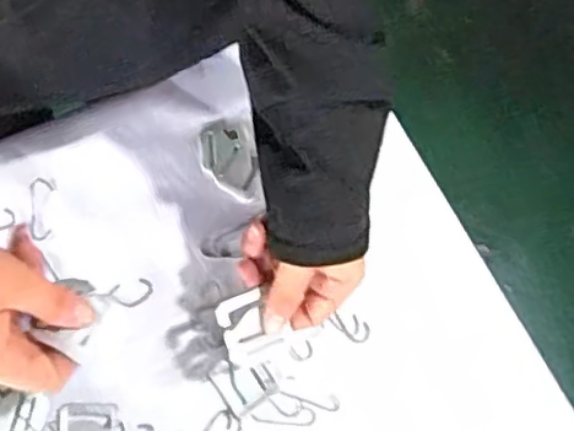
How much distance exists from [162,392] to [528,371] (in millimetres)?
243

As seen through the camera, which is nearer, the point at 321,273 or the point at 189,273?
the point at 321,273

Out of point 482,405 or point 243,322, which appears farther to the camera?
point 482,405

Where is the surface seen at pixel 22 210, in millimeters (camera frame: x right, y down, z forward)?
(-188, -3, 485)

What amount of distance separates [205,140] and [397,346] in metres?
0.196

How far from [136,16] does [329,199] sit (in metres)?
0.144

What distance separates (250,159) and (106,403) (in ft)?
0.629

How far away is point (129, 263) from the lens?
1.586ft

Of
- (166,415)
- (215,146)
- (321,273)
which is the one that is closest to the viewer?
(321,273)

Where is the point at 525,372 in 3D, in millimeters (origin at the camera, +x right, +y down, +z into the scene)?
(157, 103, 492)

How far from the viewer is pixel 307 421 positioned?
0.470m

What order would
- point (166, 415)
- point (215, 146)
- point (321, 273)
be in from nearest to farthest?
1. point (321, 273)
2. point (166, 415)
3. point (215, 146)

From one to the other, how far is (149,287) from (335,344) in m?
0.131

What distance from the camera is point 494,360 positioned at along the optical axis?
0.492m

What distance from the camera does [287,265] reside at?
0.394 meters

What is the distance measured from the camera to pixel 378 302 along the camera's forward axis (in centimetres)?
49.3

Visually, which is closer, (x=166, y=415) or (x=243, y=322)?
(x=243, y=322)

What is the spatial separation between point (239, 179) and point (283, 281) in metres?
0.122

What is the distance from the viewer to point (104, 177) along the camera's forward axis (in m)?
0.496

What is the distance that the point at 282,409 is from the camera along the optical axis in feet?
1.538

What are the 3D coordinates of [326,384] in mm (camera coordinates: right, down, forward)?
(25, 111, 477)

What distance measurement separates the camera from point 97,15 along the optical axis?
0.363 metres

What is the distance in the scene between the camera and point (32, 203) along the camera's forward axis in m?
0.487
